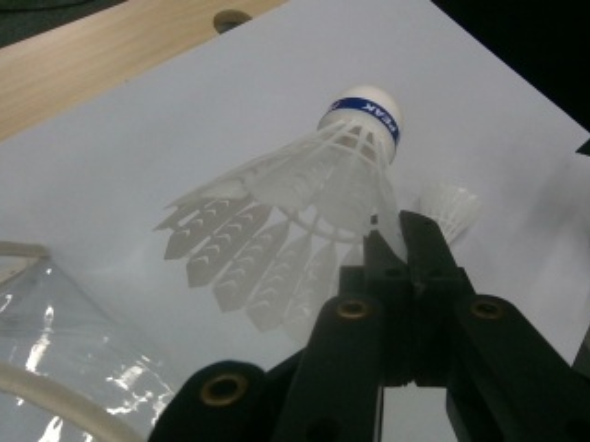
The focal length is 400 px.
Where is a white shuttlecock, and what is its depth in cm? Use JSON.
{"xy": [450, 205], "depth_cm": 36.7}
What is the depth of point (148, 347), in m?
0.286
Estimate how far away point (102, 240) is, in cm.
30.6
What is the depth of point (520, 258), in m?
0.423
